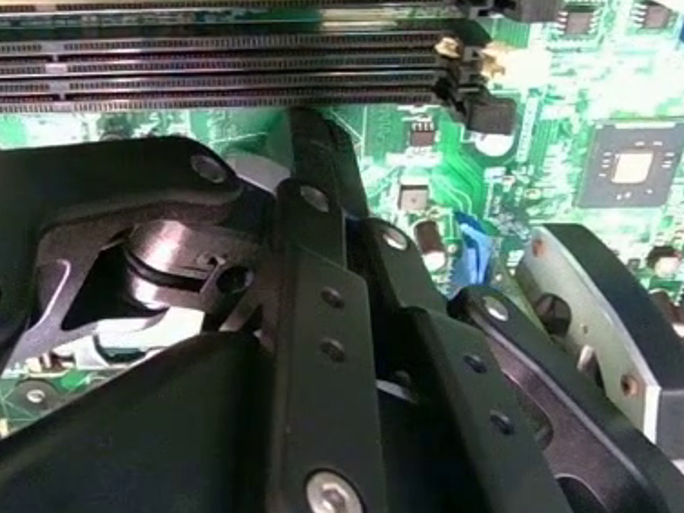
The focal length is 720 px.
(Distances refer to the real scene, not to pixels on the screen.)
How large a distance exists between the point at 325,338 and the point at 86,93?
0.084 meters

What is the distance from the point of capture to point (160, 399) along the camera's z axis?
0.244ft

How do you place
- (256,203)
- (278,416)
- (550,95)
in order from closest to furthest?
(278,416)
(256,203)
(550,95)

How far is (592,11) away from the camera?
5.76 inches

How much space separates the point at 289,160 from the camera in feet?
0.442

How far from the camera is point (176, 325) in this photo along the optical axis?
0.590ft

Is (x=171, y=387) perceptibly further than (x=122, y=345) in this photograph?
No

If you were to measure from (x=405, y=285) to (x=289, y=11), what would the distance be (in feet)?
0.197

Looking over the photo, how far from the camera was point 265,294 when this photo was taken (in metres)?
0.096

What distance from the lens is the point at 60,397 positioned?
0.636 ft

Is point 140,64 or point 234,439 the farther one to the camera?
point 140,64

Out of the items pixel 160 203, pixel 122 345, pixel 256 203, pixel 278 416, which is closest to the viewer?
pixel 278 416

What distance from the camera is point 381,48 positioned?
5.51 inches

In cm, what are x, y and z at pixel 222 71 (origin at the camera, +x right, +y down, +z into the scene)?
(-2.4, -3.7, 14.0)

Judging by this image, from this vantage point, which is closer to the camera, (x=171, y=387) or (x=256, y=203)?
(x=171, y=387)

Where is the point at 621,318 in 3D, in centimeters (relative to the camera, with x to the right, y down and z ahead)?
(4.5, 1.0, 12.5)

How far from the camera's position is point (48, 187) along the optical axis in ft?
0.281

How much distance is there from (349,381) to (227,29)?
0.274 feet

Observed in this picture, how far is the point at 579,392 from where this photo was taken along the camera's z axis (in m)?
0.113

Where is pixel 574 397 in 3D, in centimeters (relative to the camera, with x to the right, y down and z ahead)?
(3.3, 2.0, 11.0)

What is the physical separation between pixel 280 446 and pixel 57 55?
3.92 inches

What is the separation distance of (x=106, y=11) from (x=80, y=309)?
0.204 ft

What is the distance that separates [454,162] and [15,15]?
0.098 metres
